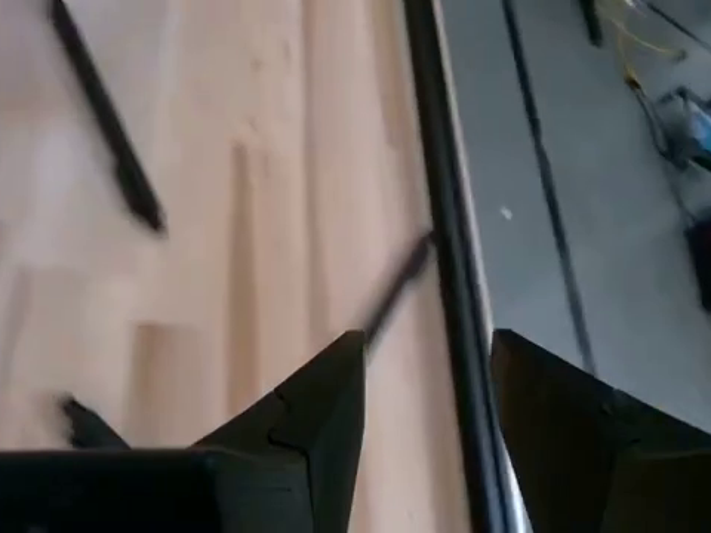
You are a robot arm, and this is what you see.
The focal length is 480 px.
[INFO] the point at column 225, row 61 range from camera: 31 cm
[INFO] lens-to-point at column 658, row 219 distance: 241 cm
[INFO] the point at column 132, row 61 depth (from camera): 28 cm
